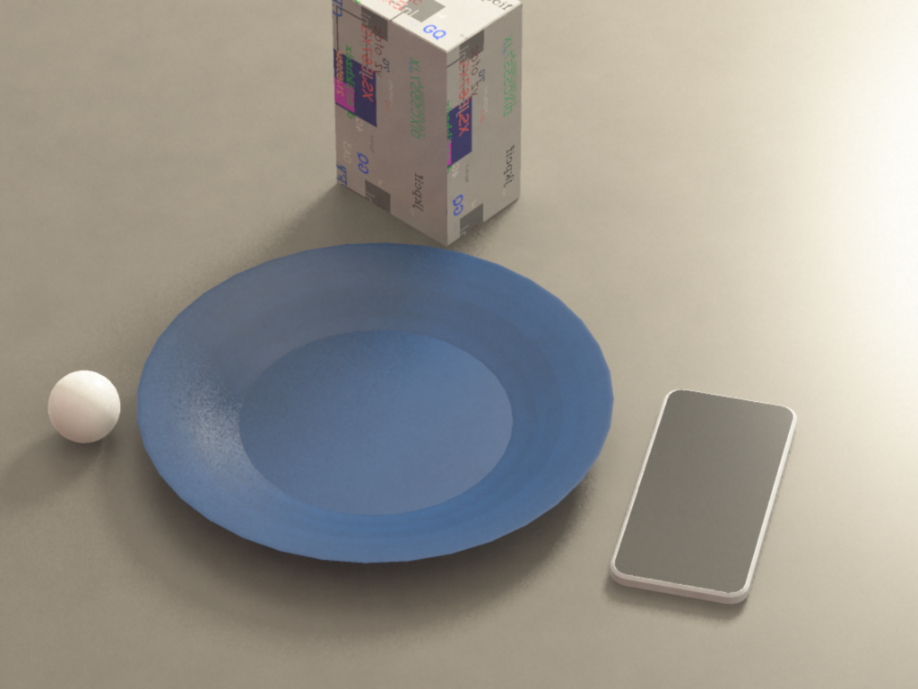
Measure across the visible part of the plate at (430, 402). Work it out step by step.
Physical size ≈ 26.4 cm
Edge pixels: (137, 402), (613, 402)
Size in pixels = 613 - 137 = 476 px
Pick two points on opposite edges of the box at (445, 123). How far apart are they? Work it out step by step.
Physical size ≈ 11.0 cm
Edge pixels: (335, 123), (520, 123)
Size in pixels = 520 - 335 = 185 px
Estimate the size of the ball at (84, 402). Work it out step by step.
Physical size ≈ 4.0 cm
Edge pixels: (84, 370), (84, 442)
Size in pixels = 442 - 370 = 72 px
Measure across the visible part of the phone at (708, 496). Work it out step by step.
Physical size ≈ 7.6 cm
Edge pixels: (639, 477), (770, 514)
Size in pixels = sqrt((770 - 639)^2 + (514 - 477)^2) = 136 px
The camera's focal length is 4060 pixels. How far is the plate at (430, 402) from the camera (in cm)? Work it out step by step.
Depth = focal length * physical size / size in pixels = 4060 * 26.4 / 476 = 225.2 cm
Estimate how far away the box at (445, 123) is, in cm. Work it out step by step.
Depth = focal length * physical size / size in pixels = 4060 * 11.0 / 185 = 241.4 cm
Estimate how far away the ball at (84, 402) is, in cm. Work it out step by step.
Depth = focal length * physical size / size in pixels = 4060 * 4.0 / 72 = 225.6 cm
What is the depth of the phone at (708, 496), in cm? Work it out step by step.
Depth = focal length * physical size / size in pixels = 4060 * 7.6 / 136 = 226.9 cm
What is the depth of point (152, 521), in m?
2.210
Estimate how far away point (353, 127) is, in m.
2.388
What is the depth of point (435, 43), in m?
2.294
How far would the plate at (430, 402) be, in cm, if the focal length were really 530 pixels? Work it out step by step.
Depth = focal length * physical size / size in pixels = 530 * 26.4 / 476 = 29.4 cm
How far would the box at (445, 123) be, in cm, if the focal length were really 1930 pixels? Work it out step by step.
Depth = focal length * physical size / size in pixels = 1930 * 11.0 / 185 = 114.8 cm
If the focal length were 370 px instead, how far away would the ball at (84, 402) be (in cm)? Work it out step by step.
Depth = focal length * physical size / size in pixels = 370 * 4.0 / 72 = 20.6 cm
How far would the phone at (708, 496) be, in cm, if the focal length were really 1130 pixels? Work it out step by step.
Depth = focal length * physical size / size in pixels = 1130 * 7.6 / 136 = 63.1 cm
